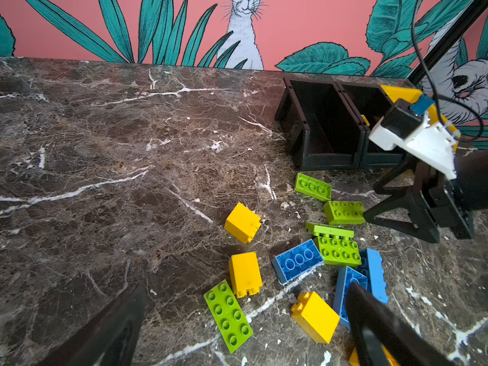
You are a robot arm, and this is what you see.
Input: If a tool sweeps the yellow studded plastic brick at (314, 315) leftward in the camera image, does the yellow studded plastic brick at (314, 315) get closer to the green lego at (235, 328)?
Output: yes
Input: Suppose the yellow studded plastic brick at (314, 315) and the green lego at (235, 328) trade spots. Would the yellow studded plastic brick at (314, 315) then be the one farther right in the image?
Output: no
